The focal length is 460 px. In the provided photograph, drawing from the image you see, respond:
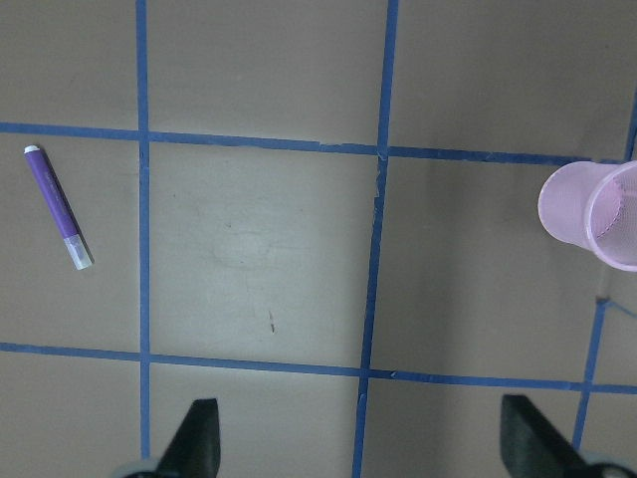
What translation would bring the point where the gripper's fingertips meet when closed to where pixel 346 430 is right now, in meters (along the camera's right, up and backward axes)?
(0.016, -0.155, -0.357)

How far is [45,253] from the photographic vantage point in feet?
1.610

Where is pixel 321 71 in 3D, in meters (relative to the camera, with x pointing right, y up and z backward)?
(0.001, 0.164, -0.447)

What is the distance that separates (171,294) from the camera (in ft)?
1.623

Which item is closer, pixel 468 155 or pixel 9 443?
pixel 468 155

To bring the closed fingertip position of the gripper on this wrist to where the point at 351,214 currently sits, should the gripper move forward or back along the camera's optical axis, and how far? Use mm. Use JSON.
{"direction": "forward", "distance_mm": 312}

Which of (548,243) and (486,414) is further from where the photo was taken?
(486,414)

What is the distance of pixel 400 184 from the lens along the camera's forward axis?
46.5 centimetres

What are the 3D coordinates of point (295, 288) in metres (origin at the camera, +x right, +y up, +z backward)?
(-0.028, -0.050, -0.489)

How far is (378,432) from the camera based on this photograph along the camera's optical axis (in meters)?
0.516

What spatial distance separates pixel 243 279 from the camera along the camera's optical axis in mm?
489

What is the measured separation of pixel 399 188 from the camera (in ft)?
1.527

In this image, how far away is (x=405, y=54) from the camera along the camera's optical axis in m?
0.442

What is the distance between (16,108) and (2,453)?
1.300 feet

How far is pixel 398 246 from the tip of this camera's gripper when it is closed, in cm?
32.7

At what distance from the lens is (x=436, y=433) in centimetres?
51.4

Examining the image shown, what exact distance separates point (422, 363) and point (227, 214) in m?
0.262

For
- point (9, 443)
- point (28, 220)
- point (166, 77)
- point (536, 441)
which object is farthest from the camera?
point (9, 443)

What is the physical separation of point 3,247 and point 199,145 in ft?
0.792

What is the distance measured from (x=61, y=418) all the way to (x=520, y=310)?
52.4cm

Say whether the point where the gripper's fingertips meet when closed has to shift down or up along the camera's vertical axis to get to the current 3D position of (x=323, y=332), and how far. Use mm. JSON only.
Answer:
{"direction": "down", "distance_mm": 41}

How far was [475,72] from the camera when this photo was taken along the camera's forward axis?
44.3cm

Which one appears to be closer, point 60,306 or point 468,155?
point 468,155

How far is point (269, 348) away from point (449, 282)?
205 mm

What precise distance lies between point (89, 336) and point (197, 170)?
0.221 meters

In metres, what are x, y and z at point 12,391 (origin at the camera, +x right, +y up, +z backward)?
(-0.351, -0.172, -0.522)

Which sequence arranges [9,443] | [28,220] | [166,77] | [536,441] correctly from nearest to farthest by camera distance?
[536,441]
[166,77]
[28,220]
[9,443]
